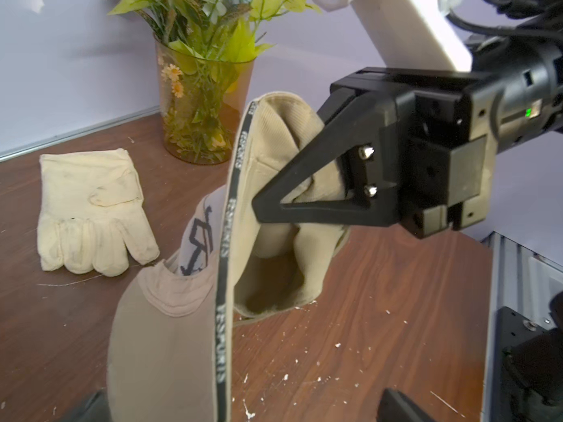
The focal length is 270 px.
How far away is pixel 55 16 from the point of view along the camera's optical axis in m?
0.390

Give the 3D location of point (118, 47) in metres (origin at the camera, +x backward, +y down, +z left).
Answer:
(-0.485, -0.275, 0.297)

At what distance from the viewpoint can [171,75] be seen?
0.429 metres

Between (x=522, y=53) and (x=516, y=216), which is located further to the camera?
(x=516, y=216)

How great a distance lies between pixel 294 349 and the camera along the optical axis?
12.07 inches

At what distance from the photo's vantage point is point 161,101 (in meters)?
0.474

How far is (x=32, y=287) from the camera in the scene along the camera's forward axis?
0.842 feet

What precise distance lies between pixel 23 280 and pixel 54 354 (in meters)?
0.097

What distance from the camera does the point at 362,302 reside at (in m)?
0.387

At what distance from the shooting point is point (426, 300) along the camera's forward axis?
0.428m

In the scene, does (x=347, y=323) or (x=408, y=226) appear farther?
(x=347, y=323)

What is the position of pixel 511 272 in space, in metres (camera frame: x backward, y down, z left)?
(-0.537, 0.103, -0.393)

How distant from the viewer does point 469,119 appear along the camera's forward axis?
0.125m

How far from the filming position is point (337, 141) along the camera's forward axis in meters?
0.142

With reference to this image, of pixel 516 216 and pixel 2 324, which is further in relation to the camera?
pixel 516 216

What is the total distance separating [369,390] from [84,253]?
1.178 feet

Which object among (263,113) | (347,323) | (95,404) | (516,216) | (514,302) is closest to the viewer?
(95,404)

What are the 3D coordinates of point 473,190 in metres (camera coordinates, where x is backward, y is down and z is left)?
(-0.138, -0.007, -0.083)

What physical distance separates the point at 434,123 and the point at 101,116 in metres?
0.578

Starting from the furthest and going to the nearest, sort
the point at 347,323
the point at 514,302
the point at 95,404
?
the point at 514,302 > the point at 347,323 > the point at 95,404

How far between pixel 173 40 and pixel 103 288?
34.9 cm

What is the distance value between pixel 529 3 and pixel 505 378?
0.382 metres

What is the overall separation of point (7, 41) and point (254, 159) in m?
0.467
